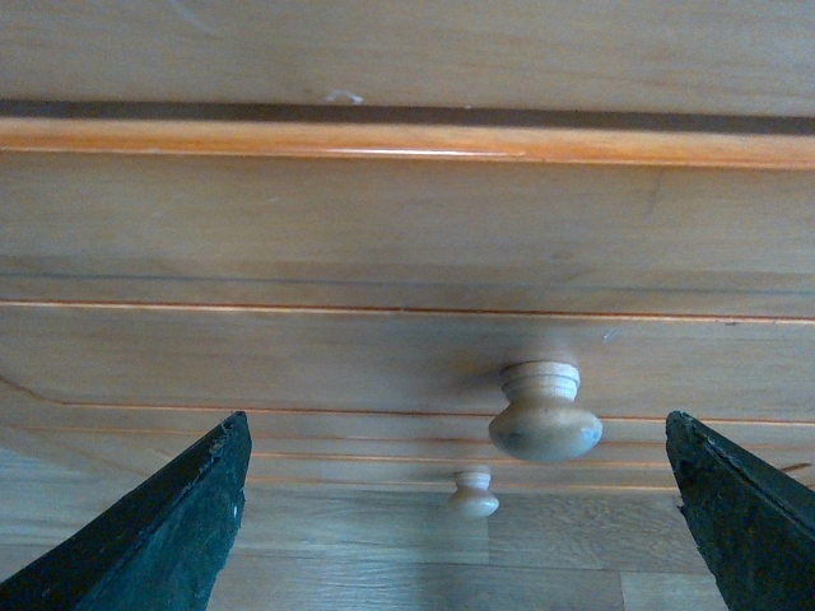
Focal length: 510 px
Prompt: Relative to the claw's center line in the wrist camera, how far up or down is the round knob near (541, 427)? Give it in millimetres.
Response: Down 5 mm.

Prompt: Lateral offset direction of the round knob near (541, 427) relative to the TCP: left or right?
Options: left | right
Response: right

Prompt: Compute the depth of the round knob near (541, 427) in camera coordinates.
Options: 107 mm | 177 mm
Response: 107 mm

